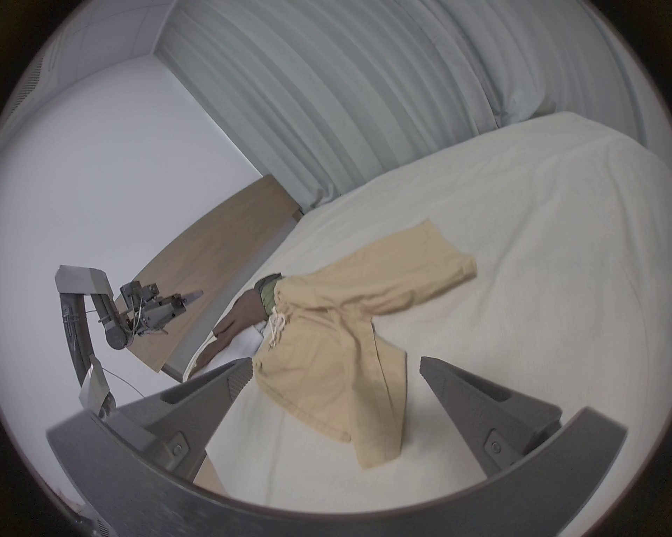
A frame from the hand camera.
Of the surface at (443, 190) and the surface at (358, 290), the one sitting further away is the surface at (443, 190).
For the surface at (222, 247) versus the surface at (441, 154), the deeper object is the surface at (222, 247).
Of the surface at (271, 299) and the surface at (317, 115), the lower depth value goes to the surface at (271, 299).
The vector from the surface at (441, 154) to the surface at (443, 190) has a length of 20 inches.
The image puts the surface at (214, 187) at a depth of 42 inches.
